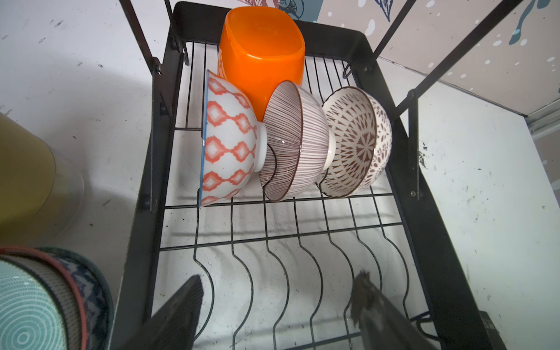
Prompt: How much more must the gripper move forward for its fingers to be level with the dish rack at column 424, row 212 in centimetres?
Response: The forward distance from the fingertips along the approach axis to the dish rack at column 424, row 212 is 11.3 centimetres.

Prompt: what sideways move puts the gripper in line with the dish rack at column 424, row 212 in centimetres?
Response: Seen from the wrist camera, the dish rack at column 424, row 212 is offset from the fingertips by 16.4 centimetres right.

